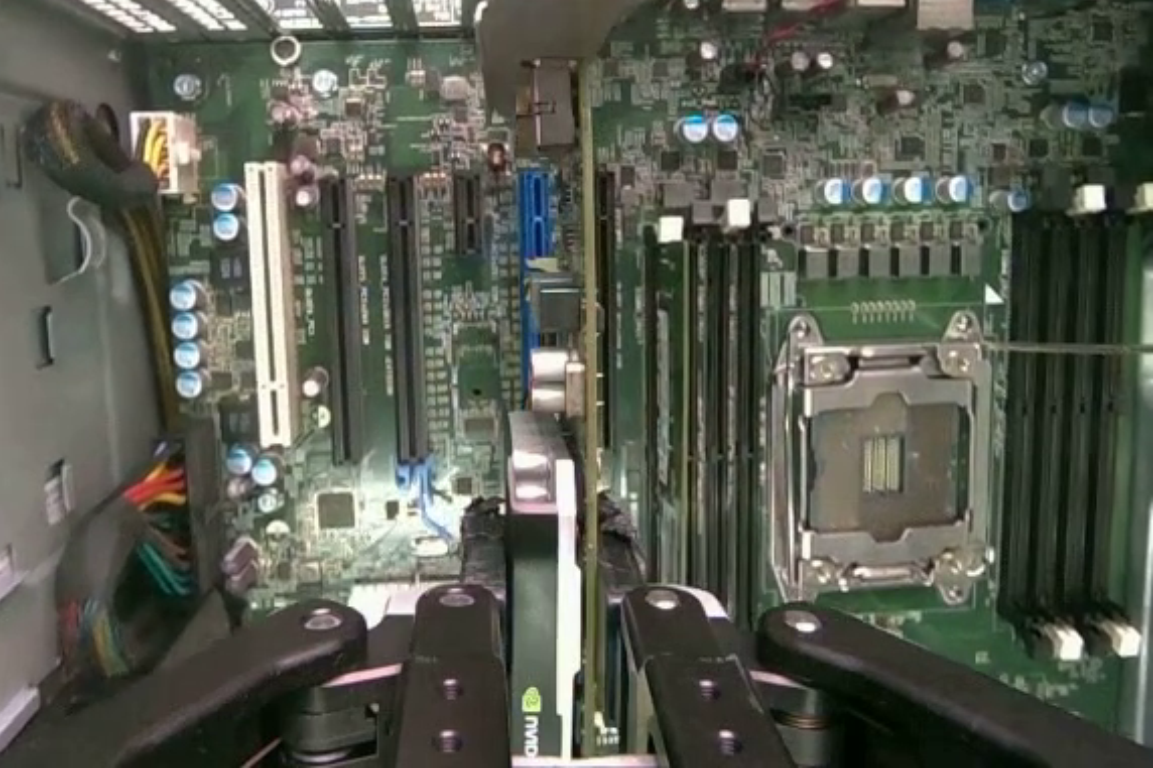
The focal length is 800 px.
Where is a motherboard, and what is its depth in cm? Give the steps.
Location: (863, 238)
Endpoints: (173, 295), (1130, 364)
Span in the image = sqrt((1130 - 173)^2 + (364 - 295)^2) = 959 px
Real span ≈ 31.7 cm
Depth = focal length * real span / span in the image = 800 * 31.7 / 959 = 26.4 cm
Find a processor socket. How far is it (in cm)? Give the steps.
Location: (881, 424)
Endpoints: (878, 342), (881, 586)
Span in the image = sqrt((881 - 878)^2 + (586 - 342)^2) = 244 px
Real span ≈ 8.3 cm
Depth = focal length * real span / span in the image = 800 * 8.3 / 244 = 27.2 cm
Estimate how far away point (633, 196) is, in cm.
25.3
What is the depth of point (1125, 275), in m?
0.262
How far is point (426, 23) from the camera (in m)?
0.235
